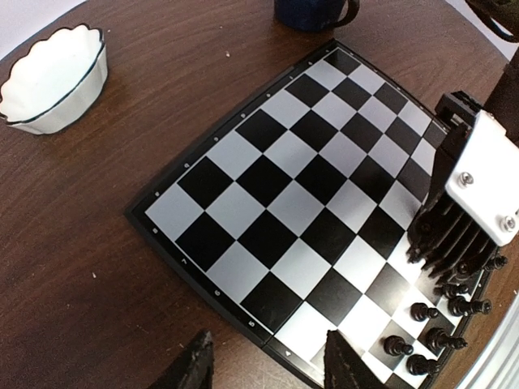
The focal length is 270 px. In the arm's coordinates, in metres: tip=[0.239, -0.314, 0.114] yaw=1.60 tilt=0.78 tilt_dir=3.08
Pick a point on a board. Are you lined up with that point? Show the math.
Board: pixel (281, 216)
Going straight down, the gripper lands at: (258, 323)
Offset right in the image ≈ 0.015 m
Offset up in the image ≈ 0.077 m
Image right, in the arm's axes = (cos(yaw), sin(yaw)) = (cos(1.60), sin(1.60)) = (-0.029, 1.000)
Image up, in the arm's axes = (-sin(yaw), cos(yaw)) = (-1.000, -0.029)
Move = offset right · image right + offset up · image up = 0.015 · (-0.029, 1.000) + 0.077 · (-1.000, -0.029) = (-0.077, 0.013) m
Goal = tip + move = (0.239, -0.314) + (-0.077, 0.013) = (0.162, -0.301) m
Distance to move = √((-0.077)² + 0.013²) = 0.078 m
Lined up (within 0.02 m)? 0.078 ≥ 0.02, so no
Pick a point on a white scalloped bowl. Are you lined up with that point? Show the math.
White scalloped bowl: pixel (57, 81)
Going straight down, the gripper lands at: (258, 323)
Offset right in the image ≈ -0.242 m
Offset up in the image ≈ 0.228 m
Image right, in the arm's axes = (cos(yaw), sin(yaw)) = (cos(1.60), sin(1.60)) = (-0.029, 1.000)
Image up, in the arm's axes = (-sin(yaw), cos(yaw)) = (-1.000, -0.029)
Move = offset right · image right + offset up · image up = -0.242 · (-0.029, 1.000) + 0.228 · (-1.000, -0.029) = (-0.221, -0.249) m
Goal = tip + move = (0.239, -0.314) + (-0.221, -0.249) = (0.018, -0.563) m
Distance to move = √((-0.221)² + (-0.249)²) = 0.333 m
Lined up (within 0.02 m)? 0.333 ≥ 0.02, so no
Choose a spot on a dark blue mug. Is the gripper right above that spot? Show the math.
Dark blue mug: pixel (305, 15)
Going straight down, the gripper lands at: (258, 323)
Offset right in the image ≈ 0.045 m
Offset up in the image ≈ 0.306 m
Image right, in the arm's axes = (cos(yaw), sin(yaw)) = (cos(1.60), sin(1.60)) = (-0.029, 1.000)
Image up, in the arm's axes = (-sin(yaw), cos(yaw)) = (-1.000, -0.029)
Move = offset right · image right + offset up · image up = 0.045 · (-0.029, 1.000) + 0.306 · (-1.000, -0.029) = (-0.307, 0.036) m
Goal = tip + move = (0.239, -0.314) + (-0.307, 0.036) = (-0.068, -0.278) m
Distance to move = √((-0.307)² + 0.036²) = 0.309 m
Lined up (within 0.02 m)? 0.309 ≥ 0.02, so no
